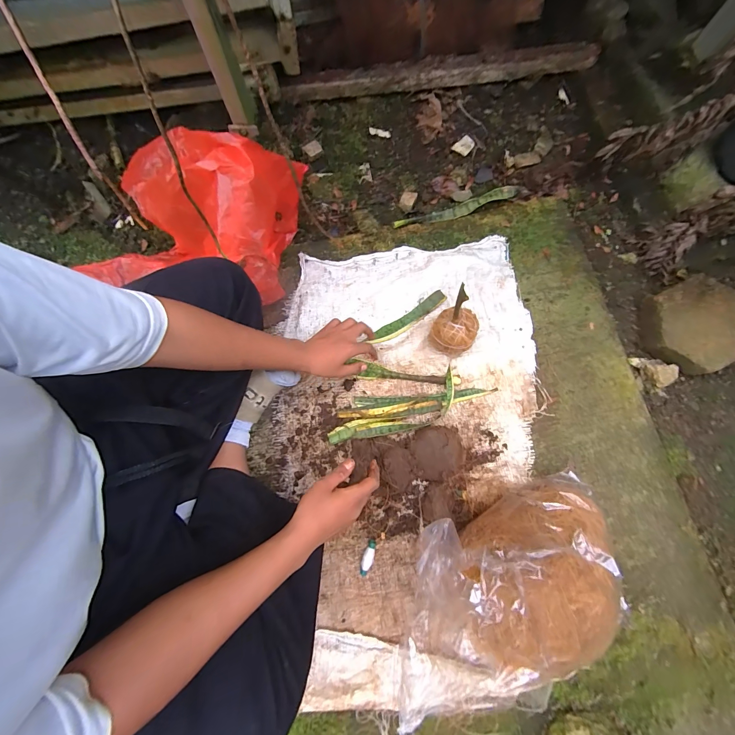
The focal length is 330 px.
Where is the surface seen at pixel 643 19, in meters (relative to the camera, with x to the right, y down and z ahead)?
(0.727, -0.917, 0.862)

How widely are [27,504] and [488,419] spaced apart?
655 millimetres

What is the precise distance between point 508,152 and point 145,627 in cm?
112.2

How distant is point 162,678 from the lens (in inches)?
12.28

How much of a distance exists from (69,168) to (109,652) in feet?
3.270

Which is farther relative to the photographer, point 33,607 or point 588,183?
point 588,183

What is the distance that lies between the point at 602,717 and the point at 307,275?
37.79 inches

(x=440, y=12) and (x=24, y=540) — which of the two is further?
(x=440, y=12)

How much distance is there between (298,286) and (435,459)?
452mm

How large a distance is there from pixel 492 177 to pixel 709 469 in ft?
2.658

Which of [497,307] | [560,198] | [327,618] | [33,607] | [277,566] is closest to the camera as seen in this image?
[33,607]

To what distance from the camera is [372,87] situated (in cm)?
81.9

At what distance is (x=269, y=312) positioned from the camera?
2.311 feet

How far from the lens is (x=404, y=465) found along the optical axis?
59.8 cm

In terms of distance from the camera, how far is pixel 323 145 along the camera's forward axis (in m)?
0.815

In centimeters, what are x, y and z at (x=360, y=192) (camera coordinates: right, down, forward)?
(-1.7, -42.7, 80.0)

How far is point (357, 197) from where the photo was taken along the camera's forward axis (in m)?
0.793

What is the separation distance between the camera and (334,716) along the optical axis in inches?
22.24

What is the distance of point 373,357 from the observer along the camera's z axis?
0.630 metres

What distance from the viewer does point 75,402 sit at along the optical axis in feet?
1.316

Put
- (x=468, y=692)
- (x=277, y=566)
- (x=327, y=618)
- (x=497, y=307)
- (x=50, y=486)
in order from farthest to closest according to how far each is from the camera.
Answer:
(x=497, y=307)
(x=327, y=618)
(x=468, y=692)
(x=277, y=566)
(x=50, y=486)

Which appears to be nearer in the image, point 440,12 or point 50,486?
point 50,486

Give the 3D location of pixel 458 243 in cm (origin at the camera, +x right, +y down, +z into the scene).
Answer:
(20.7, -28.5, 75.0)
